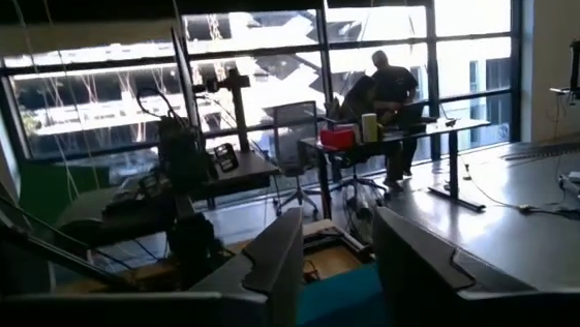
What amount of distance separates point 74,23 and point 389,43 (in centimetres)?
337.6

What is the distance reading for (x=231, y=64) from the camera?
3.693 meters

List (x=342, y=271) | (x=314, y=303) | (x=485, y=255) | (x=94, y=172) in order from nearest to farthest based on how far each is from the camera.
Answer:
(x=314, y=303), (x=342, y=271), (x=485, y=255), (x=94, y=172)

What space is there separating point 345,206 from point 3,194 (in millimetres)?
2776

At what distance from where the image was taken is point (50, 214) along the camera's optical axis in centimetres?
284.0

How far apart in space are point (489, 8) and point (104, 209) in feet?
16.443

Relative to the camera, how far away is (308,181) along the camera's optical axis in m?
3.612

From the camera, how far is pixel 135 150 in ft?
11.767

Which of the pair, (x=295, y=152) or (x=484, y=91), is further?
(x=484, y=91)

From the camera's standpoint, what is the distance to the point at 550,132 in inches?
168.40

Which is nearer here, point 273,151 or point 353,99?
point 353,99

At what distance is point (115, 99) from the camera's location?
11.358 ft

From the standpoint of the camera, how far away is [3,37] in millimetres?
3141

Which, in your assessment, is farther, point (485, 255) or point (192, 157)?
point (485, 255)

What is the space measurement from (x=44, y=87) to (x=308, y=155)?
2615 mm

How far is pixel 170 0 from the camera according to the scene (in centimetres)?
342.0

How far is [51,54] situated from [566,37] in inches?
229.10

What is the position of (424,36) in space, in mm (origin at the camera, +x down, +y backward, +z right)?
(-1626, -4181, 1727)

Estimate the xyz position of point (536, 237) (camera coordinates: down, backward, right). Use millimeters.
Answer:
(553, -2369, 1837)

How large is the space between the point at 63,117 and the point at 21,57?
0.612 meters

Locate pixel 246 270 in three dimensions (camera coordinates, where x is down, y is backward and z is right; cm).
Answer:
(2.1, -6.6, -0.8)

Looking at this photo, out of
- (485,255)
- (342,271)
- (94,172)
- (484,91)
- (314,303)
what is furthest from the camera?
(484,91)

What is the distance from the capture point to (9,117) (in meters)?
3.259
